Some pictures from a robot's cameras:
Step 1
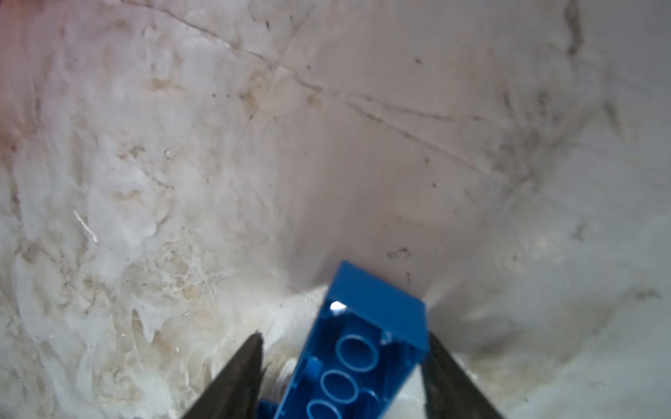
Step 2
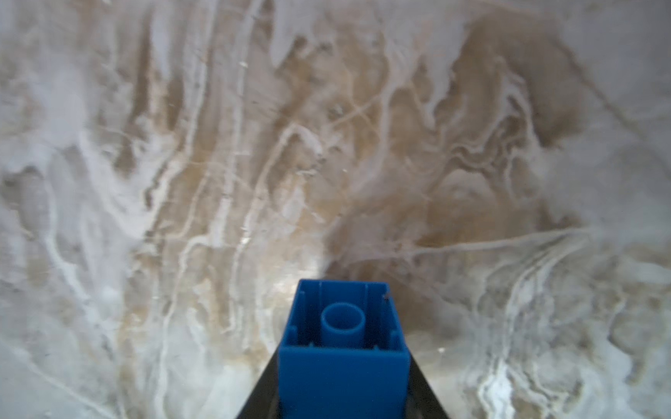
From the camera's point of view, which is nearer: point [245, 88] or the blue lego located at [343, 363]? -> The blue lego located at [343, 363] is closer.
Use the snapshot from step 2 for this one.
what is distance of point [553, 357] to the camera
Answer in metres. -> Roughly 0.096 m from the viewpoint.
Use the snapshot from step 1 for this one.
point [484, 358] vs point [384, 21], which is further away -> Point [484, 358] is the more distant one.
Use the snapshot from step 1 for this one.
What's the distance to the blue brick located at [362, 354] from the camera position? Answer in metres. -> Estimated at 0.086 m.
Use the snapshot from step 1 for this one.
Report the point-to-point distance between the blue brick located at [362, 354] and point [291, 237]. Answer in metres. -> 0.045 m
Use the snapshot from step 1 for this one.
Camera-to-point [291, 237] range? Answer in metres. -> Point [291, 237] sits about 0.101 m away.
